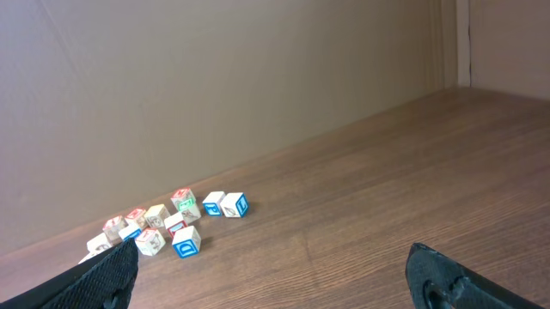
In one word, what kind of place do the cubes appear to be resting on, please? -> Floor
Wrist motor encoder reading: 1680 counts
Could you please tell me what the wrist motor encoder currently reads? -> The wrist motor encoder reads 1680 counts.
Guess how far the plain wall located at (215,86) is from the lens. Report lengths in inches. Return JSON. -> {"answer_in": 22.6}
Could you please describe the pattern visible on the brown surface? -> Wood grain
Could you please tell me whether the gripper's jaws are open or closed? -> Wide open
